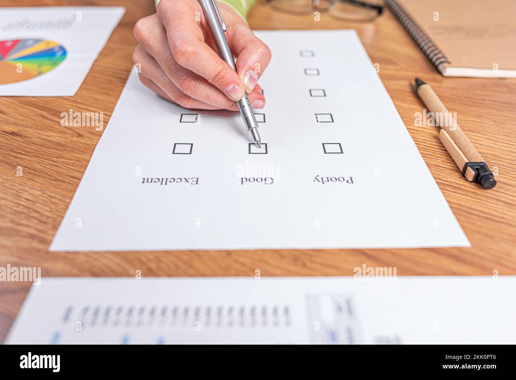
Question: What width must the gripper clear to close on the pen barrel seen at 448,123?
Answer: 0.011 meters

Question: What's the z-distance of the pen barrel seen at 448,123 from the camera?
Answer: 0.414 meters

